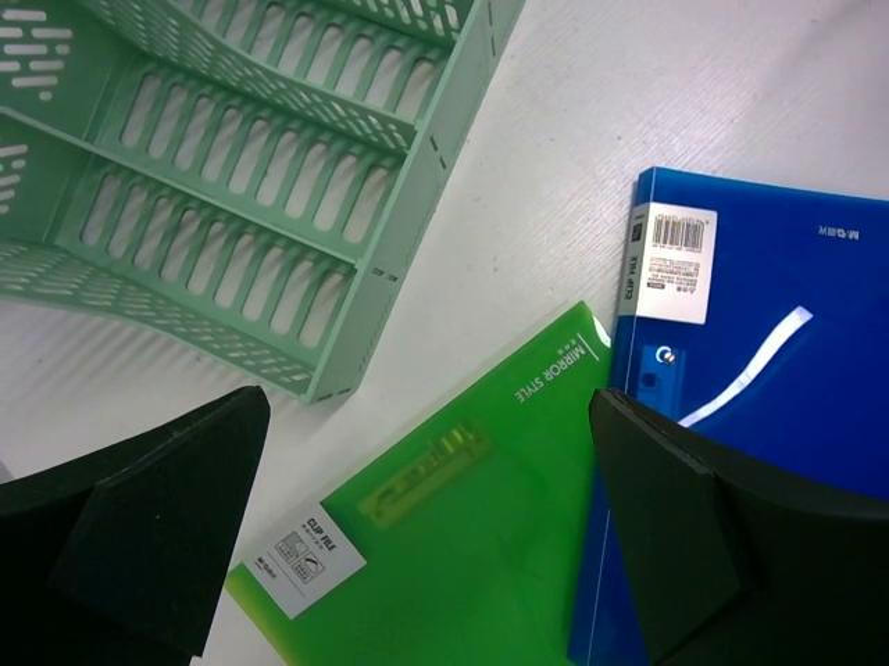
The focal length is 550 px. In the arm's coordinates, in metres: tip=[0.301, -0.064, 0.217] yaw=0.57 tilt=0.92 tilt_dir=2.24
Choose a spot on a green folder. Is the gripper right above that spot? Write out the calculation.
Green folder: at (464, 521)
Where the gripper would land: (483, 375)
Offset right in the image ≈ -0.013 m
Offset up in the image ≈ -0.096 m
Image right, in the arm's axes = (cos(yaw), sin(yaw)) = (cos(0.57), sin(0.57)) = (0.842, 0.540)
Image up, in the arm's axes = (-sin(yaw), cos(yaw)) = (-0.540, 0.842)
Move = offset right · image right + offset up · image up = -0.013 · (0.842, 0.540) + (-0.096) · (-0.540, 0.842) = (0.041, -0.088) m
New position = tip + move = (0.301, -0.064) + (0.041, -0.088) = (0.342, -0.152) m
Length of the move = √(0.041² + (-0.088)²) = 0.097 m
Lined up (within 0.02 m)? 0.097 ≥ 0.02, so no
